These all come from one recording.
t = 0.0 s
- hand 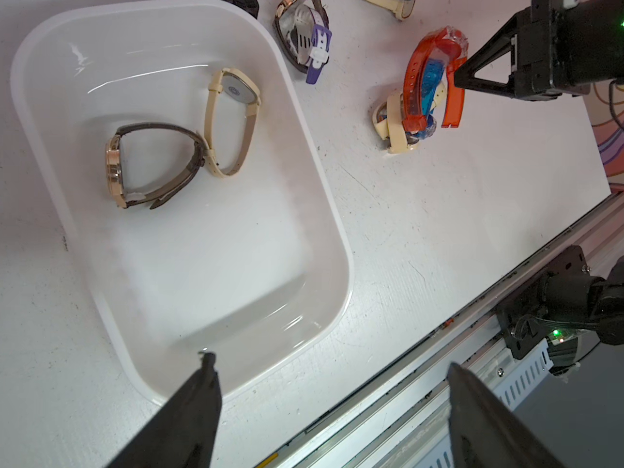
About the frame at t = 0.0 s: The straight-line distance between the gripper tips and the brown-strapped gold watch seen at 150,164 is 9.1 inches.
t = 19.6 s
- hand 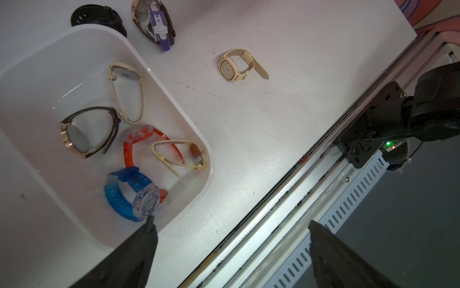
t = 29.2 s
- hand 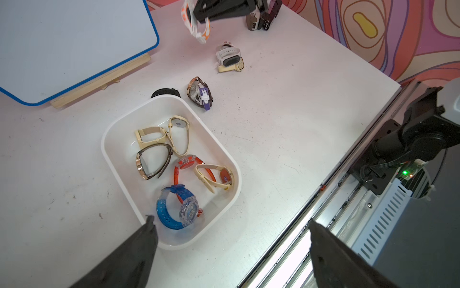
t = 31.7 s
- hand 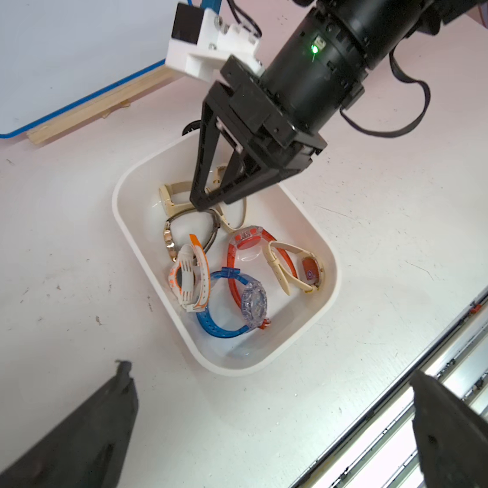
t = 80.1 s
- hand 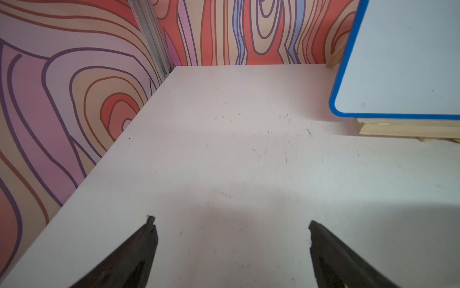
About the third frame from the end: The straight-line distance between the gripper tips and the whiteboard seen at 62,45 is 16.9 inches.
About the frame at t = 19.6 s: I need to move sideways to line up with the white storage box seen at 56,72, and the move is 9.1 inches left.
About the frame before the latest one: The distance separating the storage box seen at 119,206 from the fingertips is 11.1 inches.
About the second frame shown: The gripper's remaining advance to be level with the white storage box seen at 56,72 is 6.5 inches.
